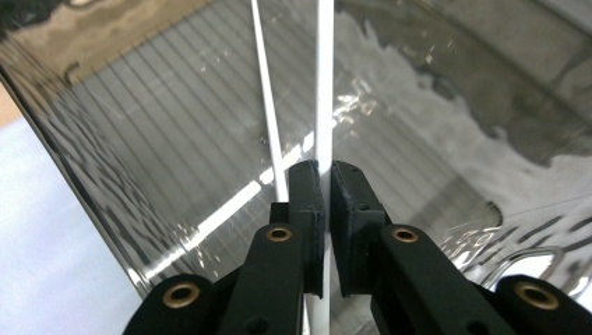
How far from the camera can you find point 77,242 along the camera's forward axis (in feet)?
0.550

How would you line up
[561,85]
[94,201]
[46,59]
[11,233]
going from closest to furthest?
[94,201]
[561,85]
[11,233]
[46,59]

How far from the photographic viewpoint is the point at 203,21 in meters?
0.215

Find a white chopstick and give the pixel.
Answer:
(324, 84)

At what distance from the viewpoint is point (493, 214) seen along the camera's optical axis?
175mm

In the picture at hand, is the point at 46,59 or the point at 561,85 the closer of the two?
the point at 561,85

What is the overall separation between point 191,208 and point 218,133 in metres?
0.049

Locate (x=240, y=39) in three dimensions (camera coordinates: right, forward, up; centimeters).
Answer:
(-3.9, 21.1, 8.9)

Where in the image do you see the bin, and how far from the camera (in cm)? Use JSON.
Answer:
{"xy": [71, 159], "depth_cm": 11.0}

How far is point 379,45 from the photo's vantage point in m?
0.209

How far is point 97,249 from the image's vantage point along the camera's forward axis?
0.167m

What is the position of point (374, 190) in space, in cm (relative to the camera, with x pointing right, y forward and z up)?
(4.6, 17.7, -1.3)

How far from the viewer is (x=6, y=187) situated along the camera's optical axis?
6.93 inches

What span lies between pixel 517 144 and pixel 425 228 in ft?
0.264

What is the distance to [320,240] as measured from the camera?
0.253ft

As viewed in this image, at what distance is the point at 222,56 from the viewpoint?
0.207m

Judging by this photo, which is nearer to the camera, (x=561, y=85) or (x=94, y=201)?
(x=94, y=201)

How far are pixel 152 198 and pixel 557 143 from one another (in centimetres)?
23.0

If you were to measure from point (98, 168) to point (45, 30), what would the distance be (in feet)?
0.369
